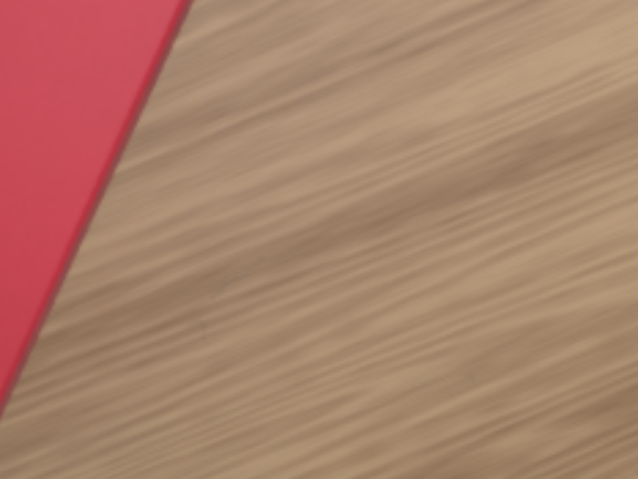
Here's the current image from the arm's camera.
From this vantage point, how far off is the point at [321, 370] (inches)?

9.6 in

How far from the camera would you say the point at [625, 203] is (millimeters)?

240 mm

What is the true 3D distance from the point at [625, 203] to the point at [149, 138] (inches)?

4.2 in

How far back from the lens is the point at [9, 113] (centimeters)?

14.5 cm

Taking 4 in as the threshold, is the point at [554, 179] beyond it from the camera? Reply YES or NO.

YES

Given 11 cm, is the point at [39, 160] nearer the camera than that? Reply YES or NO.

NO

